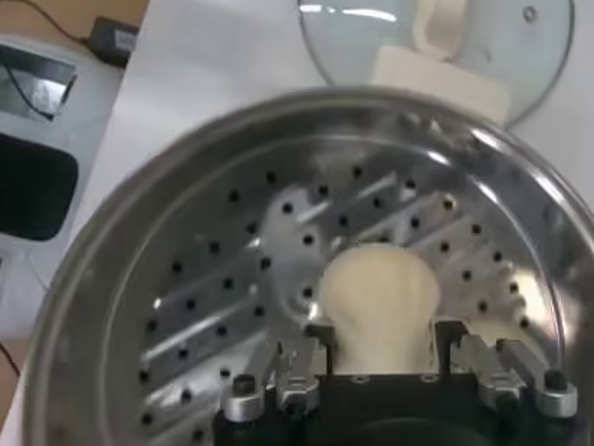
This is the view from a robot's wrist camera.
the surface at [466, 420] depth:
14 cm.
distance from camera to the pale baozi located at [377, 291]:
22 cm.
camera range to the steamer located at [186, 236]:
29 cm.
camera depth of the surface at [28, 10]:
125 cm.
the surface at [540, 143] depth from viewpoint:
44 cm.
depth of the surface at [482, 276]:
29 cm.
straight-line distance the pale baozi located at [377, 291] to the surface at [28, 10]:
135 cm.
